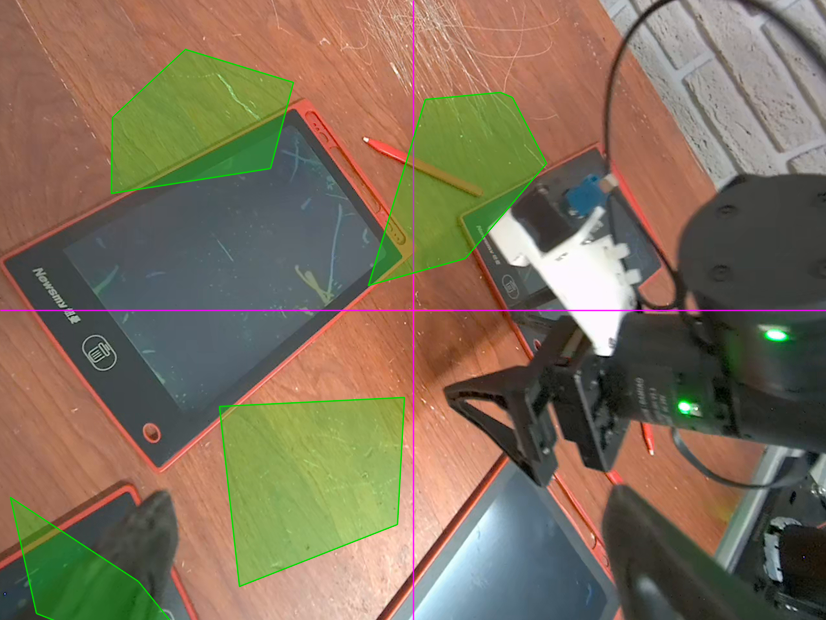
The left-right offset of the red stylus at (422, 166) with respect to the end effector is 2.3 cm to the right.
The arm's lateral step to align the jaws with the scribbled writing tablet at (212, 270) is 11.9 cm to the left.
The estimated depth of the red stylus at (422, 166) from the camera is 36.8 cm.
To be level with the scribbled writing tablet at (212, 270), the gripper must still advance 18.6 cm.
